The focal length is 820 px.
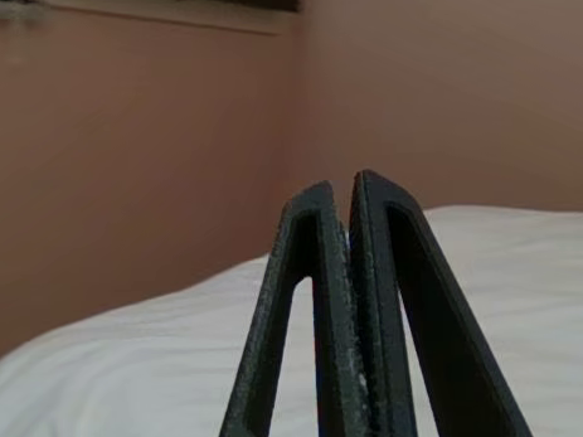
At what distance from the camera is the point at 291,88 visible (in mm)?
3111

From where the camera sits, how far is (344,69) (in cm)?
303.2

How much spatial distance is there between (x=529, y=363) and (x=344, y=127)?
7.057ft

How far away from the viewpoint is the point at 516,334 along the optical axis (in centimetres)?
109.4

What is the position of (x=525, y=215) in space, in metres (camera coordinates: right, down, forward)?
(0.568, -0.005, 2.012)

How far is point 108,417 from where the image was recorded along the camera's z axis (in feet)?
2.661

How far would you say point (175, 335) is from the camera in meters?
0.978

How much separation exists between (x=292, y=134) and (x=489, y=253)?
66.27 inches

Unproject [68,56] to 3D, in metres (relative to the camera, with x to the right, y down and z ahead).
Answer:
(-0.548, -0.398, 2.025)

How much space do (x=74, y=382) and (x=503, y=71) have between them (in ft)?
7.451

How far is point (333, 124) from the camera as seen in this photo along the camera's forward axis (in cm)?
308.7

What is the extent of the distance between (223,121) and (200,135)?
0.132 metres

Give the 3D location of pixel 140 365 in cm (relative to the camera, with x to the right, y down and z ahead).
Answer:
(-16.3, 16.0, 88.4)

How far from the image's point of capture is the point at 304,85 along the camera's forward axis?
310.5cm

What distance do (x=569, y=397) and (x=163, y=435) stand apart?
1.425ft

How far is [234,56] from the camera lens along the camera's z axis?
2734mm

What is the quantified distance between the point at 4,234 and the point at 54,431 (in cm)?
119.6

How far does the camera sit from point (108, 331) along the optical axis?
976 millimetres
